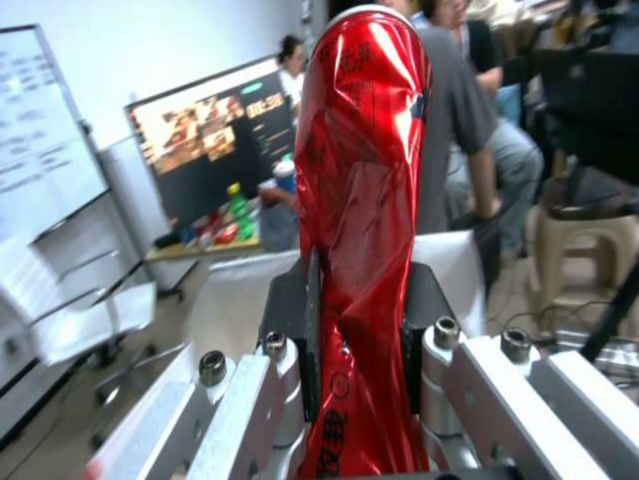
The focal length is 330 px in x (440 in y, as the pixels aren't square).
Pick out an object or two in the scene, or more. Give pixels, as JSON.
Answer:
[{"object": "crushed red can", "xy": [363, 199]}]

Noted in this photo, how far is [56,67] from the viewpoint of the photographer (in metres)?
2.208

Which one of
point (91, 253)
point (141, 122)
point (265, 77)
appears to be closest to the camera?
point (141, 122)

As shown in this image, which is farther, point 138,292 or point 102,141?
point 102,141

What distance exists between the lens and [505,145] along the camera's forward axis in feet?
6.045

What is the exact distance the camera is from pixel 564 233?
1446mm

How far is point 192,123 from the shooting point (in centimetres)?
121.2

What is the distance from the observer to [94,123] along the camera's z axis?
2.474m

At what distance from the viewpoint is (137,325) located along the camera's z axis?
1.750 metres

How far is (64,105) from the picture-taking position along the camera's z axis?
223.6cm

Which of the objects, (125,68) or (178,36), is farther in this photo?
(178,36)

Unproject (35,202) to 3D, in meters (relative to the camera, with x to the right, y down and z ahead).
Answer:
(-1.790, -0.190, 2.024)

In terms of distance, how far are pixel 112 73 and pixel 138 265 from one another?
120.6 centimetres

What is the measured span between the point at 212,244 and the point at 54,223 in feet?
5.171

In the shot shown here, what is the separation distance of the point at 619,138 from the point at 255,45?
4.479 metres

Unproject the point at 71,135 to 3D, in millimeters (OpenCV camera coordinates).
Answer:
(-1746, -565, 2263)

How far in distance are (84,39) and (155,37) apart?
2.414ft

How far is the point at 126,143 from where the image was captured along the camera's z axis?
8.452ft
